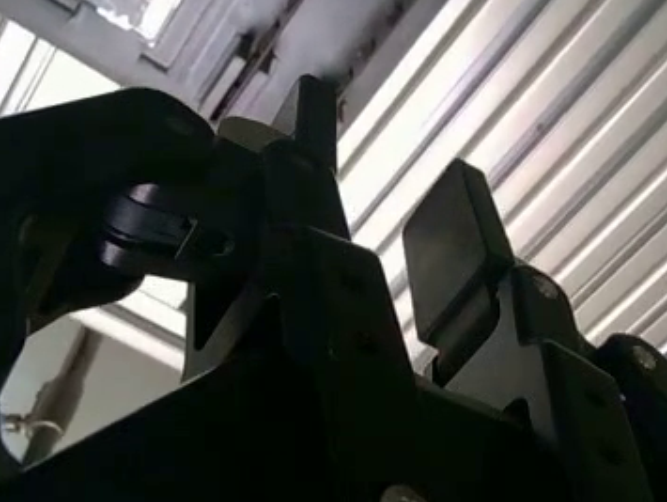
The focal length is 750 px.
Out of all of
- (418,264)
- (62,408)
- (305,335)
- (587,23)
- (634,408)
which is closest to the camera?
(305,335)

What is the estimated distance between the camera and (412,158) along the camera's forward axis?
1.100ft

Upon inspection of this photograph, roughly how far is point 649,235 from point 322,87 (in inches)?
10.42

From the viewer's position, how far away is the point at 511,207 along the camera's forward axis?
349mm

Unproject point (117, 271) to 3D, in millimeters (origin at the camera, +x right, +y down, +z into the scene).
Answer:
(-29, 3, 100)

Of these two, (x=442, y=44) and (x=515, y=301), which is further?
(x=442, y=44)

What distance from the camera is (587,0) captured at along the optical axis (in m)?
0.293

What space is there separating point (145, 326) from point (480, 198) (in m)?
0.287

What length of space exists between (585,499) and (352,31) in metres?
0.248

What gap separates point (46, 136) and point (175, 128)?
1.9 centimetres

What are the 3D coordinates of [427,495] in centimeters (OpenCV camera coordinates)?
(0.8, 2.1, 6.8)

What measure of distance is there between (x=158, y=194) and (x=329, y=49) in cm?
21.4

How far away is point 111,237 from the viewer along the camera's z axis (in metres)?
0.098

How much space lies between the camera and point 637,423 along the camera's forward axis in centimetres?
10.6

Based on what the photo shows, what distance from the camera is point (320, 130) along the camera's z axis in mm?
128

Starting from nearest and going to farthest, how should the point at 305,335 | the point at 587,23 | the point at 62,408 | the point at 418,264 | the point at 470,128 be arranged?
the point at 305,335 → the point at 418,264 → the point at 587,23 → the point at 470,128 → the point at 62,408

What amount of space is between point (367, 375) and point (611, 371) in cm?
5.1

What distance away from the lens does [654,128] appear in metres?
0.325

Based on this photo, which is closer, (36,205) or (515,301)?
(36,205)

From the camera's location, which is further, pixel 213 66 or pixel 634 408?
pixel 213 66

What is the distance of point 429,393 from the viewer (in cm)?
8.4

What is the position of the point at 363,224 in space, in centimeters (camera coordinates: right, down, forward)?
(1.5, -1.3, 35.5)

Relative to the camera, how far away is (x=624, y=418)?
9.0 centimetres
